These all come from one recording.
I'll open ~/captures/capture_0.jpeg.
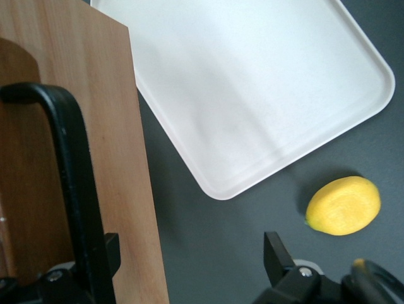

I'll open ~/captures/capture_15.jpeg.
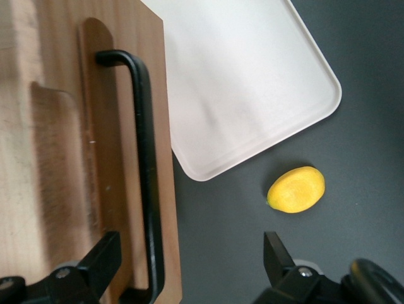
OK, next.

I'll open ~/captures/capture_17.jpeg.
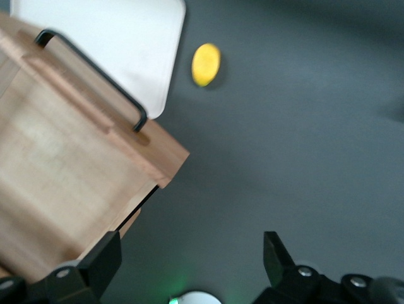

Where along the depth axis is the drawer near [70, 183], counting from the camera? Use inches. 14.8 inches
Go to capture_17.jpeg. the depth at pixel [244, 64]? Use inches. 20.9 inches
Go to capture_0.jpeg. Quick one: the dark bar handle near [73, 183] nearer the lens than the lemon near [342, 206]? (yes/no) yes
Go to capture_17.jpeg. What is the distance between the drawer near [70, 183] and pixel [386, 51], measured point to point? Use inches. 25.6 inches
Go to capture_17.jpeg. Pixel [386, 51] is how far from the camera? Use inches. 19.6 inches
